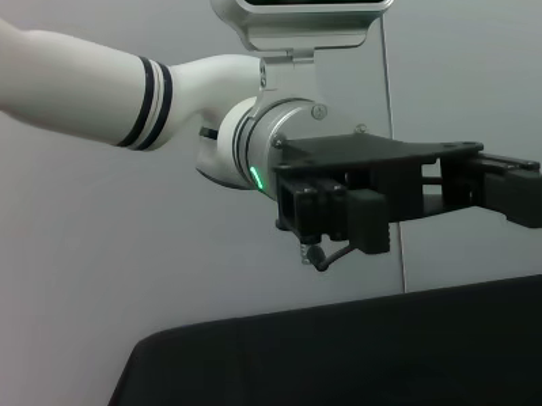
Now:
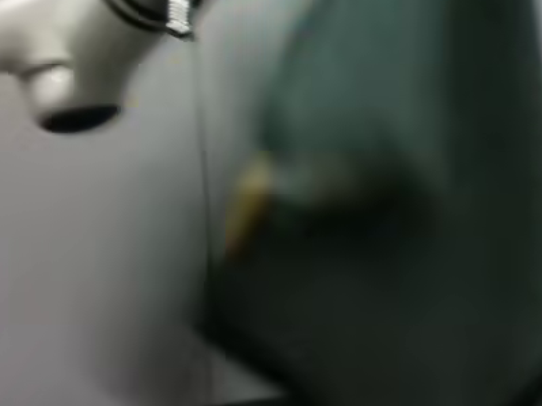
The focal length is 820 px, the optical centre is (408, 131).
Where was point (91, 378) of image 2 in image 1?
[298, 266]
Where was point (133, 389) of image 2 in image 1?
[336, 276]
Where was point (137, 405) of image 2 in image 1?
[341, 291]
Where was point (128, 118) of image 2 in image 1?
hidden
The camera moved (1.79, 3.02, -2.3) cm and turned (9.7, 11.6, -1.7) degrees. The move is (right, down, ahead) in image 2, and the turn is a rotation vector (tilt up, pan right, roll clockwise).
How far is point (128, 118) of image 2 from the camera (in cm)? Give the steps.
Match in image 1: hidden, so can't triangulate
Estimated depth ≈ 72.5 cm
